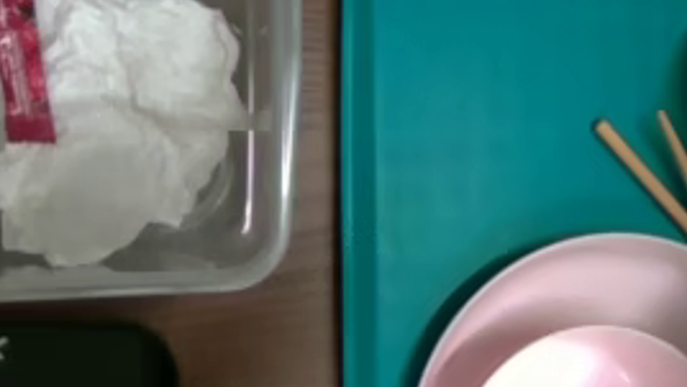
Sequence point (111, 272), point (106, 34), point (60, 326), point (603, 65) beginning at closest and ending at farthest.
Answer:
1. point (111, 272)
2. point (106, 34)
3. point (60, 326)
4. point (603, 65)

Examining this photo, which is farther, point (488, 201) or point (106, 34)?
point (488, 201)

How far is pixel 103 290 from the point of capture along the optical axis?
27.3 centimetres

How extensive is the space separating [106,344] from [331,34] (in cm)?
16.5

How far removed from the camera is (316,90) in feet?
1.219

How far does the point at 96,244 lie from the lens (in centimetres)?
30.4

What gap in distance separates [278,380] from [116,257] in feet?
0.316

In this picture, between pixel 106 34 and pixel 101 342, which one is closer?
pixel 106 34

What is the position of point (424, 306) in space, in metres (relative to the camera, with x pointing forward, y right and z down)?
(0.372, 0.036, 0.050)

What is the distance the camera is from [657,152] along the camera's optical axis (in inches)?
15.13

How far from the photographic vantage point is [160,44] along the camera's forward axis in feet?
1.074

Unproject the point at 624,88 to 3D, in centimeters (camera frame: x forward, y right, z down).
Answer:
(38.5, 13.2, -4.9)

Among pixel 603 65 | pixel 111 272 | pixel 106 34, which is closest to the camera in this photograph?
pixel 111 272

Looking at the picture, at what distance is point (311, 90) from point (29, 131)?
11.7 centimetres

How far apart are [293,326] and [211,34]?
0.427ft

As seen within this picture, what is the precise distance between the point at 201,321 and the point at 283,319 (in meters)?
0.035

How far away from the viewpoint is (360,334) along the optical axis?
0.363m

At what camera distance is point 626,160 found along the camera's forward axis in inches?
14.83

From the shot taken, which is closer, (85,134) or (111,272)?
(111,272)

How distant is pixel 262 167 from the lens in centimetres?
36.2

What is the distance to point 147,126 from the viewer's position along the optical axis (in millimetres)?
335

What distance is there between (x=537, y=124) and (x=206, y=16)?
15.6 centimetres

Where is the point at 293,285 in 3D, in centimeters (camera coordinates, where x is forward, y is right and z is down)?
(36.9, -2.2, 4.0)
